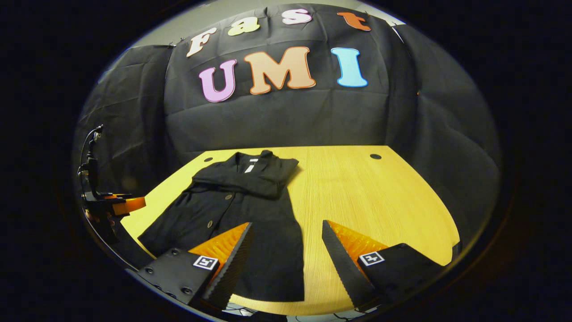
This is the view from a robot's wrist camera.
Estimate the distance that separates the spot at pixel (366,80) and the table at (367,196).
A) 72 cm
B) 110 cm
A
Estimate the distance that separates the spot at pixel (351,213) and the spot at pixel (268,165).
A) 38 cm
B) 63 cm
A
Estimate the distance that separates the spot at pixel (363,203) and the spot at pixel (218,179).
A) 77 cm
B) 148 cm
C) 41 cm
C
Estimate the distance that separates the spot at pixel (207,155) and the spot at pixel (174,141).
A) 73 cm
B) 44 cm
B
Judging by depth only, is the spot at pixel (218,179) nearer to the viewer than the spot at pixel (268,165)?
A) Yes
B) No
A
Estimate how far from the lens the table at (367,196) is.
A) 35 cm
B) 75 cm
A
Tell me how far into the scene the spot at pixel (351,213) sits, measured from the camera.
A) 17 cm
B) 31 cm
B
